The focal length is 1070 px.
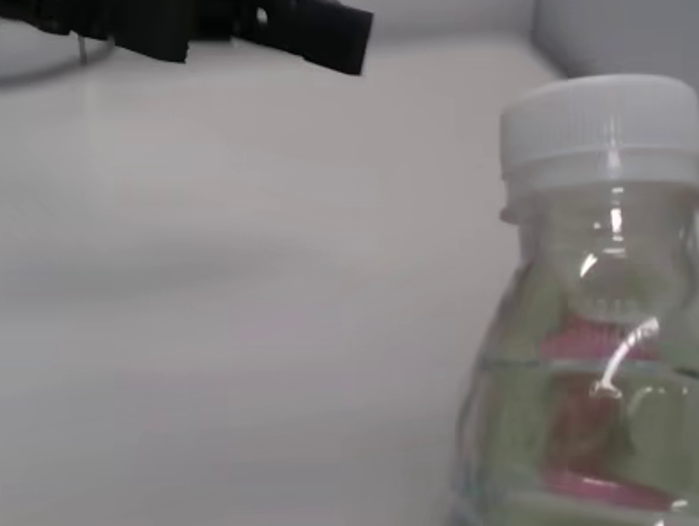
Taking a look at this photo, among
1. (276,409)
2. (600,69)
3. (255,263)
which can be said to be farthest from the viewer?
(600,69)

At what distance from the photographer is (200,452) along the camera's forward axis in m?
0.475

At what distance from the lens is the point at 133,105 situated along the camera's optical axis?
2.448 feet

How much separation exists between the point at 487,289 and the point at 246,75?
30.1cm

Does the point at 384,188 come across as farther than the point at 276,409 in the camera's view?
Yes

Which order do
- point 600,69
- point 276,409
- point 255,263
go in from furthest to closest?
point 600,69 → point 255,263 → point 276,409

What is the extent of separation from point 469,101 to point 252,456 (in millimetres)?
378

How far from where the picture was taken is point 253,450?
0.477 metres

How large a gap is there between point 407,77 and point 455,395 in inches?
13.82

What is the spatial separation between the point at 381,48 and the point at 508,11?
0.381ft

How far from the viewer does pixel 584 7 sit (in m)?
0.790

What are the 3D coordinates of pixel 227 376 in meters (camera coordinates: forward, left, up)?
(0.517, 0.059, -0.054)

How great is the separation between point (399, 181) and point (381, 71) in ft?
0.530

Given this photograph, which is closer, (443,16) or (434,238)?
(434,238)

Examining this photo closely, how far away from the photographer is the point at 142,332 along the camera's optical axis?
54.3cm

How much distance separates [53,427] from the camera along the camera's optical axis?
0.486m

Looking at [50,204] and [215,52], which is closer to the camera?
[50,204]

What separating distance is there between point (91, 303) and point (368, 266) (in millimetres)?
151

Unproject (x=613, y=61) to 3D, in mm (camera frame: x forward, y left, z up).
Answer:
(758, -187, 143)

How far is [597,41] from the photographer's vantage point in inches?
30.64

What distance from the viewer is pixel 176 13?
336mm

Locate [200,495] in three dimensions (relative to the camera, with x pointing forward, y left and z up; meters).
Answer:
(0.456, 0.063, -0.098)

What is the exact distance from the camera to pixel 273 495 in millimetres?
456
